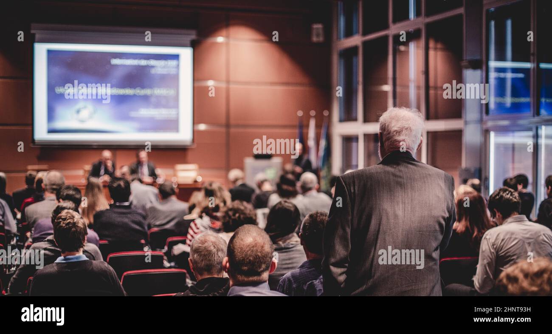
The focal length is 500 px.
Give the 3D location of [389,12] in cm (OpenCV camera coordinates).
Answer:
(209, -285, 916)

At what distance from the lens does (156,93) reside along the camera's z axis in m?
9.27

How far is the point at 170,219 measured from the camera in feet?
16.7

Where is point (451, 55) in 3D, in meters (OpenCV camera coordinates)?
(3.39, -2.15, 9.61)

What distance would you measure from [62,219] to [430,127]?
6886 millimetres

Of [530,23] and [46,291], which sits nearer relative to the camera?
[46,291]

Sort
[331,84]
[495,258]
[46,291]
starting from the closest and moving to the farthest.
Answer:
[46,291] → [495,258] → [331,84]

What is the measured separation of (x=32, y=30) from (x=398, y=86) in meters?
6.69

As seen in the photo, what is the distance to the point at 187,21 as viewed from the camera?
31.6ft

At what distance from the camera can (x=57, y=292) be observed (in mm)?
2445

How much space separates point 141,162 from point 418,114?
7.57 metres

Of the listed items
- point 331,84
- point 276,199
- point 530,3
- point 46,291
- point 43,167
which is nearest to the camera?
point 46,291

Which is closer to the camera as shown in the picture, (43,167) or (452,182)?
(452,182)

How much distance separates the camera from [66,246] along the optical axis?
103 inches

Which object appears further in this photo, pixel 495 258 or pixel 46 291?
pixel 495 258

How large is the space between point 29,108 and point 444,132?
7.63 m

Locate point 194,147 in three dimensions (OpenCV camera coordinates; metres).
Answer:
(-1.58, -0.38, 9.66)

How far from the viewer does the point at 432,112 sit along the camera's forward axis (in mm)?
8977

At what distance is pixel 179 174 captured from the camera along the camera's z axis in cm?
888

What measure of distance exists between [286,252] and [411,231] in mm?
1444

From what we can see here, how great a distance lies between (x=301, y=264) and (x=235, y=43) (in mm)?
8015

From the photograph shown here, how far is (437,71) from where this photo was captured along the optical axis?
372 inches

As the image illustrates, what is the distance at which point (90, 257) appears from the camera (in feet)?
10.5
